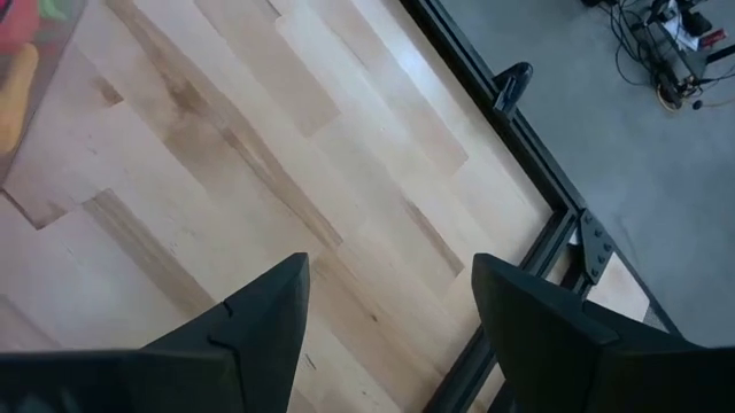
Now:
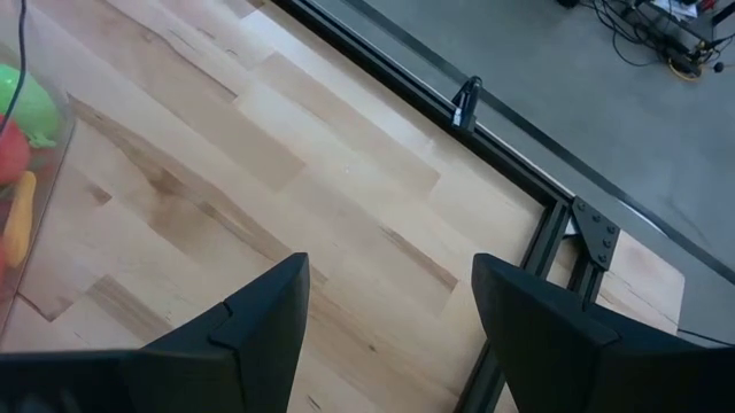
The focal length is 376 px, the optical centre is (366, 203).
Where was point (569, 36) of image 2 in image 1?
[579, 35]
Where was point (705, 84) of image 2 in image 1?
[682, 118]
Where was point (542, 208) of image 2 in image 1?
[551, 212]
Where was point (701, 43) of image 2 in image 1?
[690, 77]
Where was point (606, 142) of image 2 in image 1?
[583, 150]
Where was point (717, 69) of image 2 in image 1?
[695, 106]
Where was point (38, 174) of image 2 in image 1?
[41, 51]
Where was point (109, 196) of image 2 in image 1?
[121, 98]
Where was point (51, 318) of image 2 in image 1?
[39, 225]
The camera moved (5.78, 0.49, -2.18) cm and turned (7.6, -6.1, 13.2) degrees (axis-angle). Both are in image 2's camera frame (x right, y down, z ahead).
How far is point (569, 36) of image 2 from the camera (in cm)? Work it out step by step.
Same point in image 1: (579, 35)
Lens distortion: small
Without the rotation = (579, 35) rotated by (-7.6, 6.1, -13.2) degrees = (581, 35)
Disparity in x = 581 − 569 = 12 px
Pixels from centre = 581 − 366 = 215 px
Depth = (focal length × move right − pixels from centre × move ahead) / disparity = (376 × 5.78 − 215 × (-2.18)) / 12 = (2173.28 − (-468.7)) / 12 = 2641.98 / 12 = 220.2 cm
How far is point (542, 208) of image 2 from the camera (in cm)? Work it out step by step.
Same point in image 1: (551, 212)
Lens distortion: small
Without the rotation = (551, 212) rotated by (-7.6, 6.1, -13.2) degrees = (607, 214)
Disparity in x = 607 − 542 = 65 px
Pixels from centre = 607 − 366 = 241 px
Depth = (focal length × move right − pixels from centre × move ahead) / disparity = (376 × 5.78 − 241 × (-2.18)) / 65 = (2173.28 − (-525.38)) / 65 = 2698.66 / 65 = 41.5 cm
